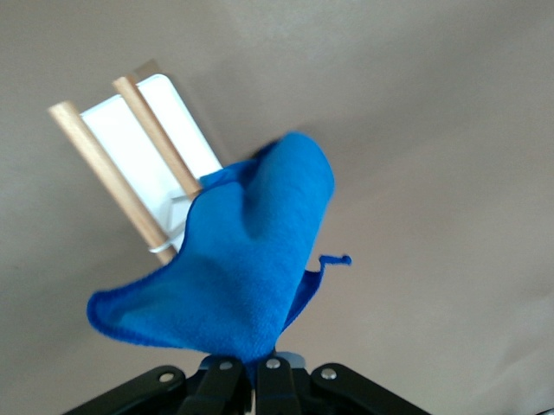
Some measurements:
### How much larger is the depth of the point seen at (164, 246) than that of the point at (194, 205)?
4.2 cm

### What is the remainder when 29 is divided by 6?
Five

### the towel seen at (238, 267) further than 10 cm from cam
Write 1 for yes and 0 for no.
1

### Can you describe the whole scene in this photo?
A black gripper at the bottom edge is holding a bright blue cloth over a plain, greyish-beige surface. Behind the cloth is a white, flat object with two light wooden bars.

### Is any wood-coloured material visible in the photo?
Yes, there are light wooden bars in view.

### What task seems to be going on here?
Moving a blue cloth with a gripper

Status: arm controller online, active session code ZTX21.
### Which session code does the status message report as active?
The active session code is ZTX21.

